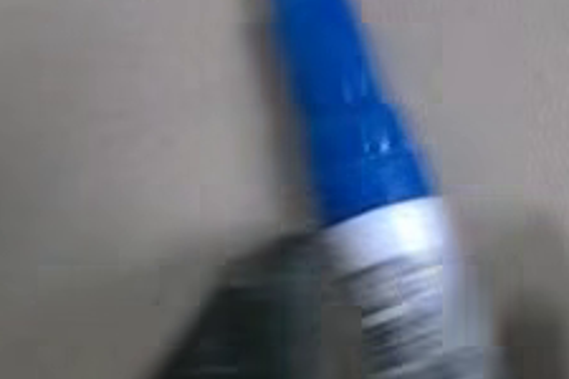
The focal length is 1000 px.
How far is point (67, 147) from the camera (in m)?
0.121
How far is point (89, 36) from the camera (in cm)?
12.4
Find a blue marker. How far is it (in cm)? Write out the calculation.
Pixel: (388, 226)
Opposite edges: (364, 346), (484, 316)
Apparent size = √((484 - 364)² + (346 - 316)²) = 124 px
True size ≈ 1.3 cm
Distance from the camera = focal length · true size / apparent size = 1000 · 1.3 / 124 = 10.5 cm
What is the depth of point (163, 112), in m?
0.121
